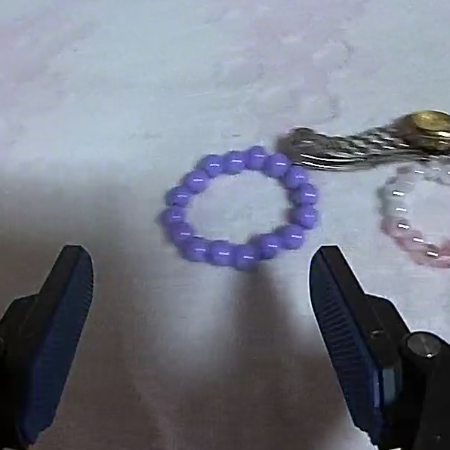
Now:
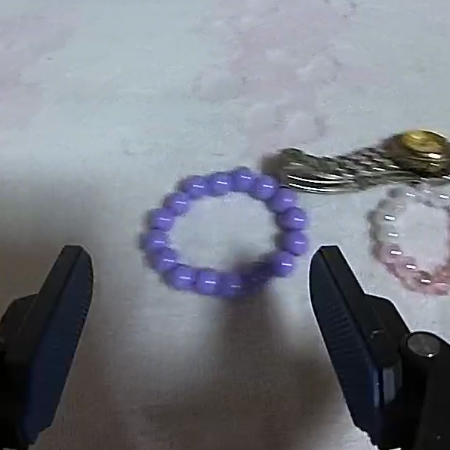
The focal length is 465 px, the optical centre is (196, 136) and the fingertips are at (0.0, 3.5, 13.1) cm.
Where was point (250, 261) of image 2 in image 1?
[263, 234]
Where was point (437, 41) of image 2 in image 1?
[449, 26]
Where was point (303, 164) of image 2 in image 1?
[315, 142]
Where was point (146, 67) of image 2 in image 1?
[165, 56]
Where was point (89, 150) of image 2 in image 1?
[111, 134]
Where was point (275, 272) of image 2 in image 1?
[286, 245]
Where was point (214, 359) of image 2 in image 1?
[226, 327]
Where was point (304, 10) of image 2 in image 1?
out of view
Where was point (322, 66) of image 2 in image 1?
[334, 50]
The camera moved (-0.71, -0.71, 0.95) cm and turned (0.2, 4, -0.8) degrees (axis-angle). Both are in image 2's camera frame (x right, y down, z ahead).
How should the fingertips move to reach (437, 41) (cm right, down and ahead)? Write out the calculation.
In image 1: (449, 26)
Lens distortion: too large to triangulate
Depth: about 24.4 cm
Right of the camera: about 14.2 cm
Down from the camera: about -5.6 cm
From the fingertips = (right, down, depth) - fingertips = (14.2, -5.6, 24.4) - (0.0, 3.5, 13.1) = (14.2, -9.1, 11.3) cm
Between the fingers? no
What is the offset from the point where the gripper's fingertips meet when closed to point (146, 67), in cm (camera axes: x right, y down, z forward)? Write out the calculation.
In image 1: (165, 56)
Lens distortion: too large to triangulate
Depth: about 23.3 cm
Right of the camera = (x - centre x) * depth / focal length = (146 - 196) * 23.3 / 465 = -2.5 cm
Down from the camera = (y - centre y) * depth / focal length = (67 - 136) * 23.3 / 465 = -3.5 cm
From the fingertips = (right, down, depth) - fingertips = (-2.5, -3.5, 23.3) - (0.0, 3.5, 13.1) = (-2.5, -7.0, 10.2) cm
Between the fingers? no
